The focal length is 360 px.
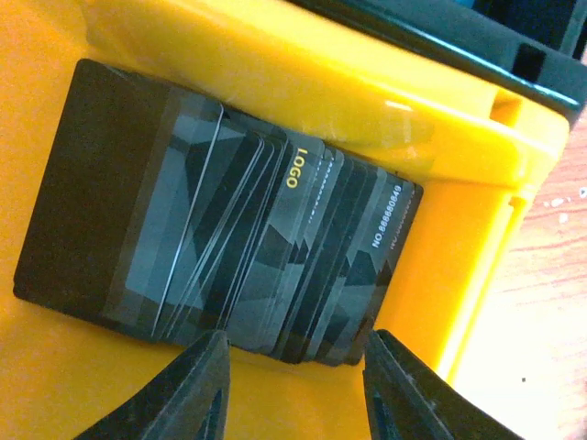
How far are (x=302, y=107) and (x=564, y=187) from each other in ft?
0.477

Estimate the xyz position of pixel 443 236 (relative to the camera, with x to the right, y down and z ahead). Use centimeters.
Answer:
(5.6, 0.5, 13.1)

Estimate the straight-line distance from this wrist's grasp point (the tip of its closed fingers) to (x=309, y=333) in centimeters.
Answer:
5.2

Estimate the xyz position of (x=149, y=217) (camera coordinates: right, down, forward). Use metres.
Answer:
(-0.050, -0.001, 0.128)

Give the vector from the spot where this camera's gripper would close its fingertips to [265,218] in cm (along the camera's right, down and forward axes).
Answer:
(-1.1, -3.6, 3.8)

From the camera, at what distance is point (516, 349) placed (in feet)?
0.591

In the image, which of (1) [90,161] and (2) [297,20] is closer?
(2) [297,20]

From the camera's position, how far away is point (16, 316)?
0.437 ft

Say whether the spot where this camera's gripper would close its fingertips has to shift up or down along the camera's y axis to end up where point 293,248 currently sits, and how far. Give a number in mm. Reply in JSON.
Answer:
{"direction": "up", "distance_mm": 24}

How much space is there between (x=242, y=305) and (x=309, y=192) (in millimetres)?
50

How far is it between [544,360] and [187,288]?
18.4 centimetres

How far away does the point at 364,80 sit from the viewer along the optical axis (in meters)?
0.081

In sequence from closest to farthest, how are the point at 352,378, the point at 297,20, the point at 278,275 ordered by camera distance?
the point at 297,20 → the point at 278,275 → the point at 352,378

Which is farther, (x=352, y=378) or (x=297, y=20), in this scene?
(x=352, y=378)

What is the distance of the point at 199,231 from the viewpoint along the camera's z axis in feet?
0.429

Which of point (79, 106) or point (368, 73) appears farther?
point (79, 106)

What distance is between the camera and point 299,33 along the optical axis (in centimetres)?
7.6

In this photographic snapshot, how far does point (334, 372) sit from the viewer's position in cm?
15.8

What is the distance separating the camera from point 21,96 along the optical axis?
0.122m

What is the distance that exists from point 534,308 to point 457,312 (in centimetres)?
9.1

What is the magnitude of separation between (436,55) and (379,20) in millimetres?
16

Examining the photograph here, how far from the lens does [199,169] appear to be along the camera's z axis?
0.127 meters

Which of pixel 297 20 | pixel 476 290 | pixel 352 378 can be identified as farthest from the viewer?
pixel 352 378

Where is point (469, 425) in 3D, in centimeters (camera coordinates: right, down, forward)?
(2.6, 3.0, 5.3)

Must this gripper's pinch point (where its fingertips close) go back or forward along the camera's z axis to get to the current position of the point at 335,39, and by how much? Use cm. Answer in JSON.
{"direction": "back", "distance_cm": 1.8}

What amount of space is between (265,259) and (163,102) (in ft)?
0.219

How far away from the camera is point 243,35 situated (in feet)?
0.250
